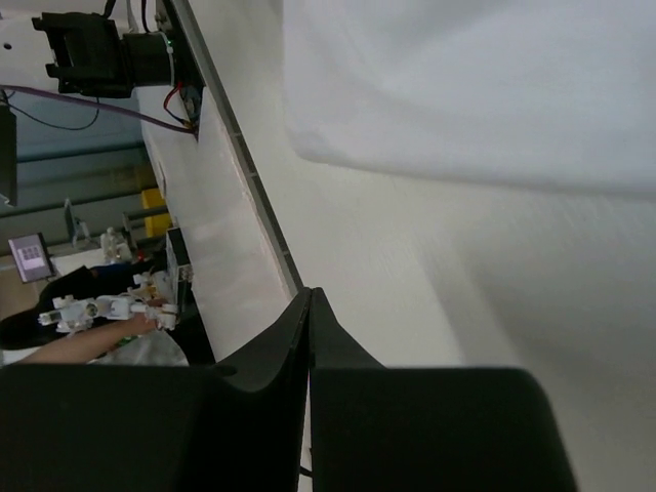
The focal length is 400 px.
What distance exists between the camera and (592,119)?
12.4cm

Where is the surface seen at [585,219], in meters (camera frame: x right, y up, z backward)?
(0.086, 0.011, -0.133)

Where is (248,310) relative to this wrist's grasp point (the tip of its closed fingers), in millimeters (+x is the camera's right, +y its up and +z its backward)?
(-100, -61, -387)

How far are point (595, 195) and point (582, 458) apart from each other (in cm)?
10.4

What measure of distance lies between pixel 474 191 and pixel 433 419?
15.5 cm

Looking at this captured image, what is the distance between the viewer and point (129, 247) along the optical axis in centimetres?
279.0

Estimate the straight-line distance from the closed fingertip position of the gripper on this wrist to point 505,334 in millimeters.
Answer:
90

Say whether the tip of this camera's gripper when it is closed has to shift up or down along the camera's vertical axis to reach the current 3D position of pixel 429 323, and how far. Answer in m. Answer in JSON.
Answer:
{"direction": "down", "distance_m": 0.022}

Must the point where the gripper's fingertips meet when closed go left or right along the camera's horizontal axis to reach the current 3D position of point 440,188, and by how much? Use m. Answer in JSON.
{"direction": "right", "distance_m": 0.059}

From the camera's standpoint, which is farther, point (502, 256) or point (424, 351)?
point (424, 351)

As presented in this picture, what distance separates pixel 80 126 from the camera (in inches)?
159.92

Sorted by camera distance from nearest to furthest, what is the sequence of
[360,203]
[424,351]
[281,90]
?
[424,351] → [360,203] → [281,90]

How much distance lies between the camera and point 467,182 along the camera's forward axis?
172mm

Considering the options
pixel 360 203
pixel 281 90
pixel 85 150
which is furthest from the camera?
pixel 85 150

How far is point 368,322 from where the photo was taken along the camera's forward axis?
0.911ft

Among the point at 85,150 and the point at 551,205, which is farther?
the point at 85,150

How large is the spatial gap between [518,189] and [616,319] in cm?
5.6

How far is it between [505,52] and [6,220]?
201.82 inches

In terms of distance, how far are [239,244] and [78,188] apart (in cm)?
459.8

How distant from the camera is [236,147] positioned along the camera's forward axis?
0.434 m

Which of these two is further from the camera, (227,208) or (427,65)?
(227,208)

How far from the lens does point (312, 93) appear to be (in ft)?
0.863

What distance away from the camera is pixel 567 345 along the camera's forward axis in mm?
150

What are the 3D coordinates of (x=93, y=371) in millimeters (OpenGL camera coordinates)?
(-20, -10, -34)

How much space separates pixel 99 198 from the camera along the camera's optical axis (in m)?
4.324

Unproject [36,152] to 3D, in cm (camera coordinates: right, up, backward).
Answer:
(-294.2, 100.7, -399.9)

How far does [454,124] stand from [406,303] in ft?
0.347
